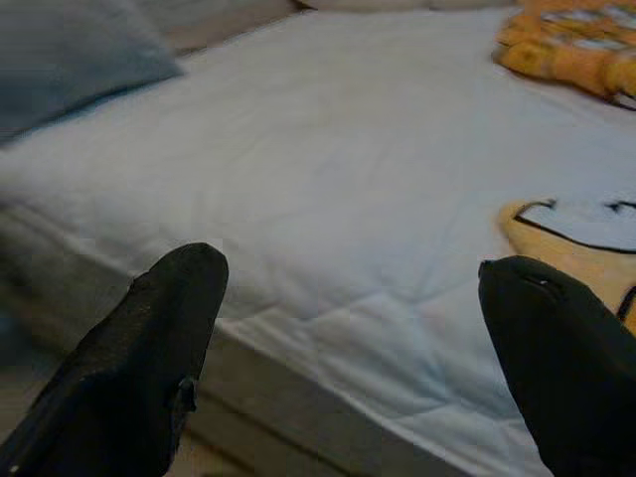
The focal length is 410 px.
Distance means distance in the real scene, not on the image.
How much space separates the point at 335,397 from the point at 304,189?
243mm

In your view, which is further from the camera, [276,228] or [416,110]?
[416,110]

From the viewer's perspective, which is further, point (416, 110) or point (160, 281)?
point (416, 110)

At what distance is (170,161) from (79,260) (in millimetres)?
200

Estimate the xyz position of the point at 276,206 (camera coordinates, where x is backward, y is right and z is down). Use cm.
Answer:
(-48.5, -5.5, -4.0)

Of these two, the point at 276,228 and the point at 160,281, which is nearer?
the point at 160,281

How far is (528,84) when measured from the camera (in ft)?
2.30

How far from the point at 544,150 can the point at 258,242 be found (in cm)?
38.0

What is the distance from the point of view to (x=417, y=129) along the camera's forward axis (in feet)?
1.97

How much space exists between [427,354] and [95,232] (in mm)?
464

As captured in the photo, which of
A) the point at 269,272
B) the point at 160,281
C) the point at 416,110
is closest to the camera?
the point at 160,281

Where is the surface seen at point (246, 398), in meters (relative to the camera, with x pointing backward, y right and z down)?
(-0.567, -0.107, 0.223)

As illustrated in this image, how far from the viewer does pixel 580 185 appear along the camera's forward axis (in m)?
0.45

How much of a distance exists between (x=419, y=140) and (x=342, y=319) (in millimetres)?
303

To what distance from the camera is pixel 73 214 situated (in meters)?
0.58

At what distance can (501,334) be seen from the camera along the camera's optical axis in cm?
9.2

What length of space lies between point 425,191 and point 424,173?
41 mm

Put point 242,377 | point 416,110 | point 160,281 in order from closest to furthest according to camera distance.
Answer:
point 160,281 < point 242,377 < point 416,110

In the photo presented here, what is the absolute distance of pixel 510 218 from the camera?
0.39m

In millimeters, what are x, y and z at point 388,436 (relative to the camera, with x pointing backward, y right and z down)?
(-380, 60, 185)

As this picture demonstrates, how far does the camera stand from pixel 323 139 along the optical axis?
60.2cm

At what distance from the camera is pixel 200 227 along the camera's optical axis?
48.9 cm

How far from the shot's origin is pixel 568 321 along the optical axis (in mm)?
69
